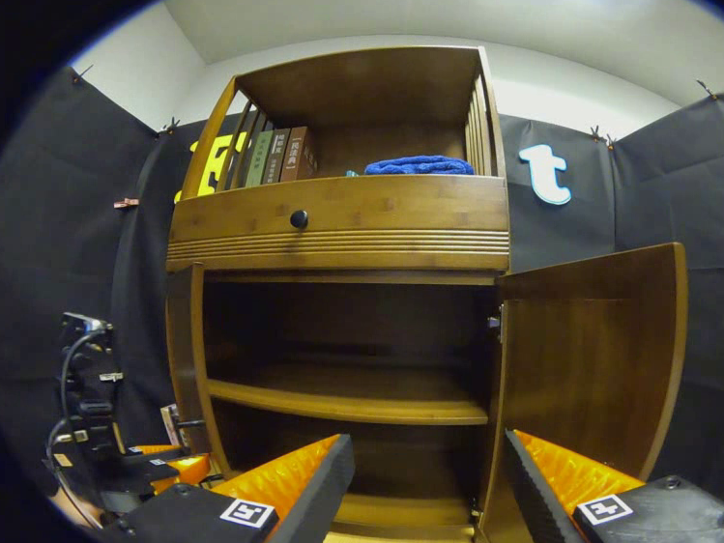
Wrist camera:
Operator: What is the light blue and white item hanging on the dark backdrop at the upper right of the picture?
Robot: It is a decorative letter "t".
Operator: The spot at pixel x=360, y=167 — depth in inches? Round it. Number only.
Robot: 35
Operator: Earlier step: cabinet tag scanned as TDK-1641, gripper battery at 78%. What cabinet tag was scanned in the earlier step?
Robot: The cabinet tag was scanned as TDK-1641.
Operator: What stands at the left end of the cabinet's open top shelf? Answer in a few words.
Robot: A row of books
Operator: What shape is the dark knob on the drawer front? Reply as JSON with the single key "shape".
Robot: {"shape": "round"}
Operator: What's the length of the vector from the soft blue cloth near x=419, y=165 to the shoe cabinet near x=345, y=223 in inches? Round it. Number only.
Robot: 8
